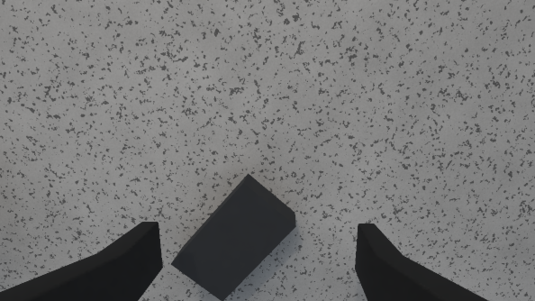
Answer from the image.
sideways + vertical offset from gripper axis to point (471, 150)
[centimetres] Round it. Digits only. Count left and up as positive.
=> (-10, 3)
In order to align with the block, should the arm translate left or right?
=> left
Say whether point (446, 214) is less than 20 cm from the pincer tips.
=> Yes.
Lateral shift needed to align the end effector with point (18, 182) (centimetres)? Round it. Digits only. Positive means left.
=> 12
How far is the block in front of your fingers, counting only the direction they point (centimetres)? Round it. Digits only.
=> 2
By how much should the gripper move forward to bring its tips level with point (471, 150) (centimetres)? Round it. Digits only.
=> 4
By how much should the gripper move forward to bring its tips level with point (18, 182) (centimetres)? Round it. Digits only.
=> 4
